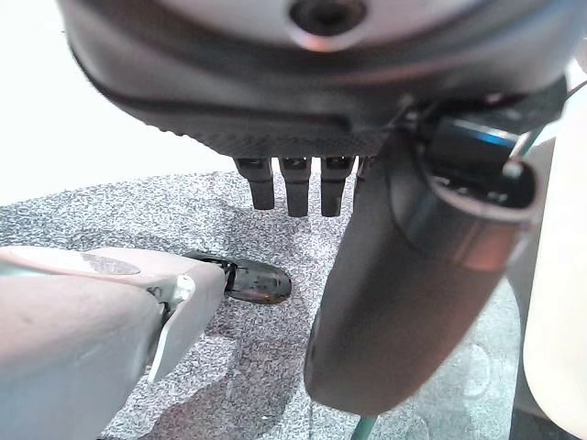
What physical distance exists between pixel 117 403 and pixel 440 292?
15.2cm

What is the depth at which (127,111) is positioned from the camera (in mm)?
60

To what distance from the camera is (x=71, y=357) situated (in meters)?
0.091

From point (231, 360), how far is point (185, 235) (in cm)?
21.1

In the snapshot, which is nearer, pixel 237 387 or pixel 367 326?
pixel 367 326

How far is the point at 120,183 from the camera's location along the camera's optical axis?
17.23 inches

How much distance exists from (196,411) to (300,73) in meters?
0.497

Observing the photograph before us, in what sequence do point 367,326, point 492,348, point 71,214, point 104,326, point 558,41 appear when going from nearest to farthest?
point 558,41
point 367,326
point 104,326
point 71,214
point 492,348

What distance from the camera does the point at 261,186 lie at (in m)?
0.155

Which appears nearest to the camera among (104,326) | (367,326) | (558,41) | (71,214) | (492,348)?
(558,41)

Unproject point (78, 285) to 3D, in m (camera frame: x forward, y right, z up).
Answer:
(0.119, -0.098, -0.023)

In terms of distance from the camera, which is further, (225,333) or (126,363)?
(225,333)

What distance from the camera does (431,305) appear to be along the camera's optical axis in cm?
6.2

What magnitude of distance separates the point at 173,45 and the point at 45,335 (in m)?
0.092

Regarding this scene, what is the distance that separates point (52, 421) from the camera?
0.087 metres

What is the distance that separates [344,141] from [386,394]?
7.5 cm

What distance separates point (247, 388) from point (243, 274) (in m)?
0.178

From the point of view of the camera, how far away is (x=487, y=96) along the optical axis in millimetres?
51

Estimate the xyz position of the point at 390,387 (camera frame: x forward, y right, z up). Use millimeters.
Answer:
(82, 24, -46)

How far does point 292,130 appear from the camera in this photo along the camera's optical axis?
0.064 metres

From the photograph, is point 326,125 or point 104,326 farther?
point 104,326

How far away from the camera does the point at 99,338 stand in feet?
0.347

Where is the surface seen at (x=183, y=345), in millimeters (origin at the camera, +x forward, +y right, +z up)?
(198, -88, -81)
